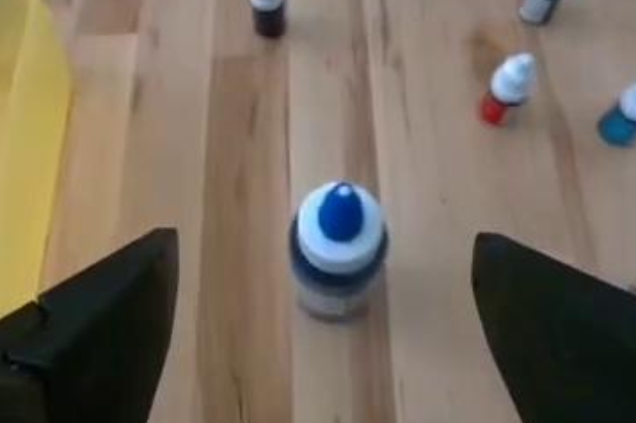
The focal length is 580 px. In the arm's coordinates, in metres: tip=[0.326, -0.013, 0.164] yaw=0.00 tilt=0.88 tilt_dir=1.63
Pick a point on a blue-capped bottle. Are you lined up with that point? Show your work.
Blue-capped bottle: at (334, 249)
Going straight down, the gripper lands at: (336, 393)
Gap right in the picture ≈ 0.000 m
Gap up in the picture ≈ 0.027 m
Picture right, in the arm's axes = (cos(yaw), sin(yaw)) = (cos(0.00), sin(0.00)) = (1.000, 0.000)
Picture up, in the arm's axes = (-sin(yaw), cos(yaw)) = (0.000, 1.000)
Move = gap right × picture right + gap up × picture up = 0.000 × (1.000, 0.000) + 0.027 × (0.000, 1.000) = (0.000, 0.027) m
Goal = tip + move = (0.326, -0.013) + (0.000, 0.027) = (0.326, 0.014) m
Length of the move = √(0.000² + 0.027²) = 0.027 m
Lined up (within 0.02 m)? 0.027 ≥ 0.02, so no
